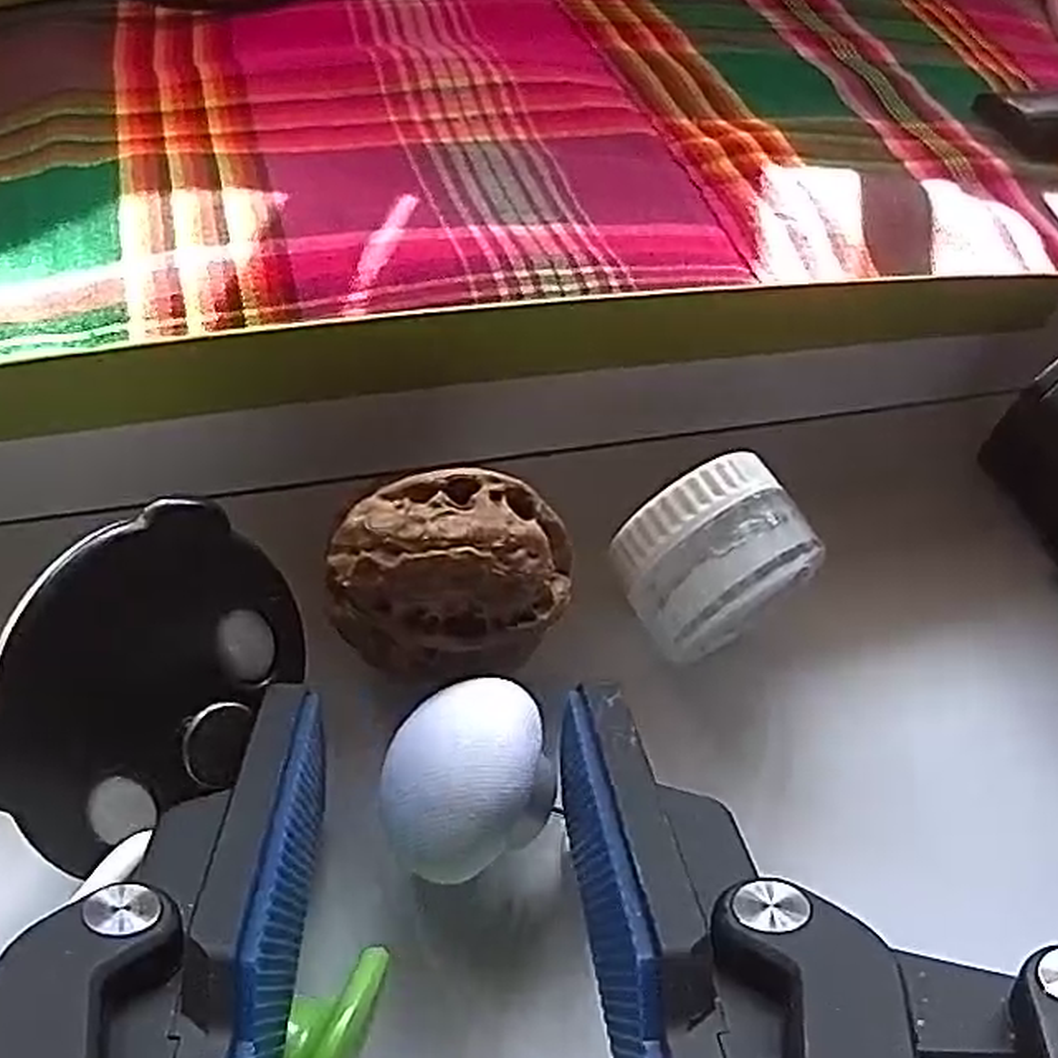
After exchanging the two side halves of this picture, would the left half contain the white jar?
yes

If this picture were projected onto a screen, which side would the black round disc be on for the audience in front: left or right?
left

If the photo were cut vertically halfway between the black round disc and the walnut, would the walnut be on the right or left piece?
right

Someone facing the camera is told to glance toward the shallow white box at pixel [933, 354]. With 12 o'clock straight ahead, should they glance nearer 9 o'clock or 3 o'clock?
9 o'clock

